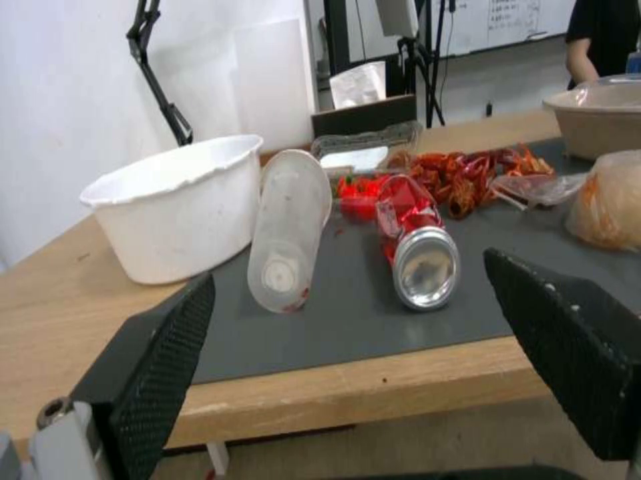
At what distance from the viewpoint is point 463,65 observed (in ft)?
8.704

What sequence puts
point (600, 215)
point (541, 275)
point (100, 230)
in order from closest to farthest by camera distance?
point (541, 275) < point (600, 215) < point (100, 230)

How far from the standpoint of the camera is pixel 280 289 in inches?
11.30

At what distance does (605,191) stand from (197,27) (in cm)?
78.2

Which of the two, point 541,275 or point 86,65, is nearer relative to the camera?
point 541,275

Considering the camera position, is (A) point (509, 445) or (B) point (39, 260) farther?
(A) point (509, 445)

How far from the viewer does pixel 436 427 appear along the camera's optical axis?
1.086 metres

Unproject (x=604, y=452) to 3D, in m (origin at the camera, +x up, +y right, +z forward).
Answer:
(-0.034, 0.063, 0.071)

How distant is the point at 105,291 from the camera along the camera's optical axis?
0.399 meters

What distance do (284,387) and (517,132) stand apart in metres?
0.634

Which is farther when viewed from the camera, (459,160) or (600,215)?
(459,160)

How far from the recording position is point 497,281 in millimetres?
112

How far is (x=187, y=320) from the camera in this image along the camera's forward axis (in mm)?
96

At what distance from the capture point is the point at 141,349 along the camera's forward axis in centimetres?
7.9

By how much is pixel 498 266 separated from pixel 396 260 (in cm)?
14.7

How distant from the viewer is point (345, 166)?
54.7 centimetres

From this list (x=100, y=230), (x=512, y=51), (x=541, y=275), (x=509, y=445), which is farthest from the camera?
(x=512, y=51)

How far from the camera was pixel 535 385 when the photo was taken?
207 mm

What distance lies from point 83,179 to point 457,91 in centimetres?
272.9

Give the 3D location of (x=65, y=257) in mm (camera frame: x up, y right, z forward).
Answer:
(-17, -402, 511)

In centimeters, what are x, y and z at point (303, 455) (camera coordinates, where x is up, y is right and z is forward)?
(-53.2, -5.2, 108.7)

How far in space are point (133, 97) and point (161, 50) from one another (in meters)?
0.113

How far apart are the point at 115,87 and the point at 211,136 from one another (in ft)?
0.786
